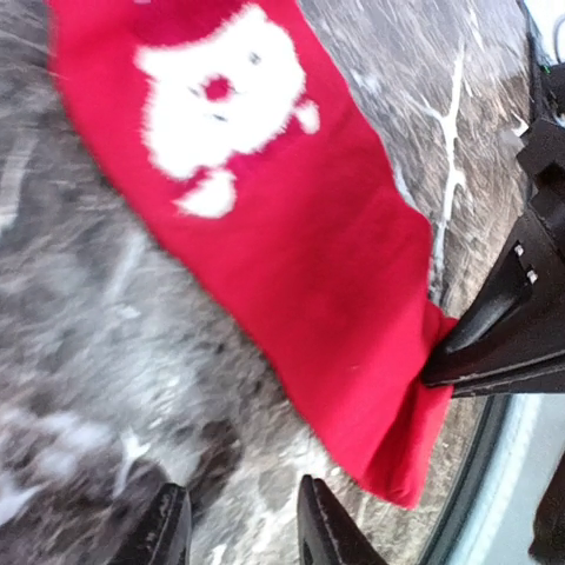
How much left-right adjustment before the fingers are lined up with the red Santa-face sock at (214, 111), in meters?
0.008 meters to the left
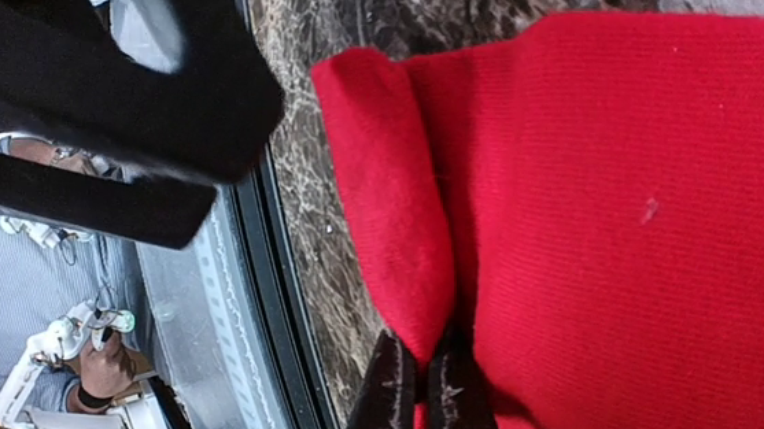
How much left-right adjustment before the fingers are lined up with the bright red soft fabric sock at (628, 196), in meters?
0.023 meters to the right
